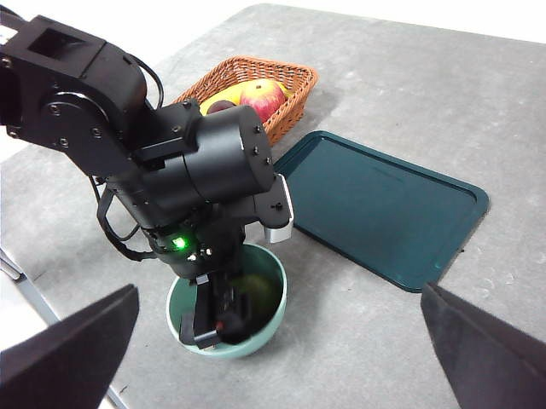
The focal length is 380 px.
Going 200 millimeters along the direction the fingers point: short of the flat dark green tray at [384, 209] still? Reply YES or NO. YES
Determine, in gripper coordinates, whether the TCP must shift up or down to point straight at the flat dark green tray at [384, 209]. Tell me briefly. Shift down.
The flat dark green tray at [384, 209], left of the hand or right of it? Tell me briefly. That's right.
